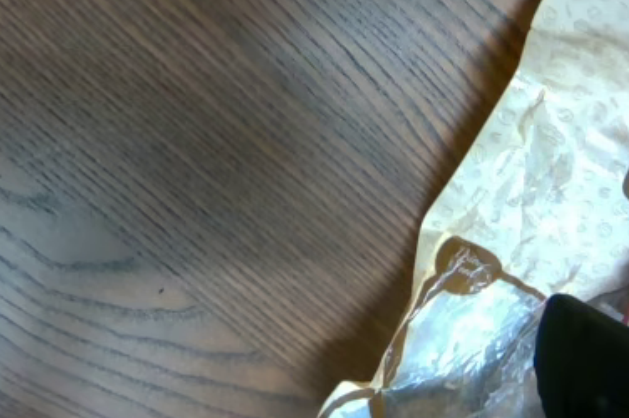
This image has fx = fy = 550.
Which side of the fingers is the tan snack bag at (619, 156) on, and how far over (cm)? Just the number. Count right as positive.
12.0
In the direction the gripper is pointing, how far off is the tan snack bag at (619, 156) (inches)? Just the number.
3.1
